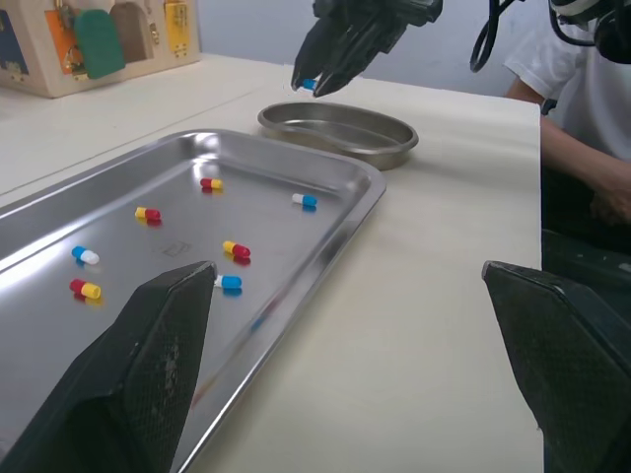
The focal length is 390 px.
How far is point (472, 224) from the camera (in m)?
0.304
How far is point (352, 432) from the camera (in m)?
0.163
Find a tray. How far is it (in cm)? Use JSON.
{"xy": [371, 137], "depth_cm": 43.7}
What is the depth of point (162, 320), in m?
0.068
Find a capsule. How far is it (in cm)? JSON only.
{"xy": [84, 255], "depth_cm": 24.3}
